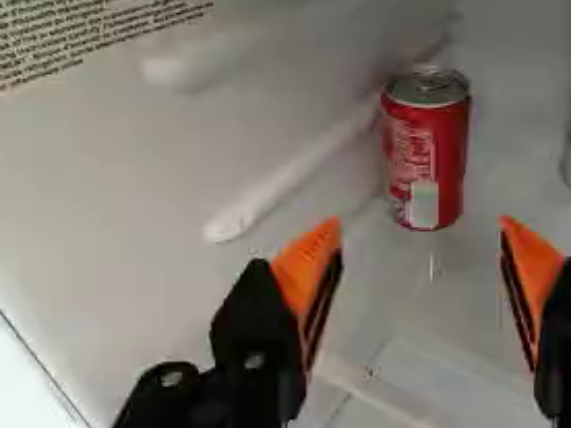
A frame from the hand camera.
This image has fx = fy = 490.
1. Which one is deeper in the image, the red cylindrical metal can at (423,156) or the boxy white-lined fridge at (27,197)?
The red cylindrical metal can
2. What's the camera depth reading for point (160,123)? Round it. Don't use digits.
Twenty-one centimetres
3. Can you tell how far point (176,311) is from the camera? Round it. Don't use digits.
Twenty-six centimetres
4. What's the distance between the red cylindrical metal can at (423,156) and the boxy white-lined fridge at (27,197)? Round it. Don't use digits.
Twenty centimetres
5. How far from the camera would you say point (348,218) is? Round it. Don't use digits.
Thirty-five centimetres
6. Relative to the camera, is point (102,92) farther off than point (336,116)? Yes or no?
No
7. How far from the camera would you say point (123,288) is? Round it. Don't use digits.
Twenty-three centimetres
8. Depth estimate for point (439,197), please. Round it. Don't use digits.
Thirty-one centimetres
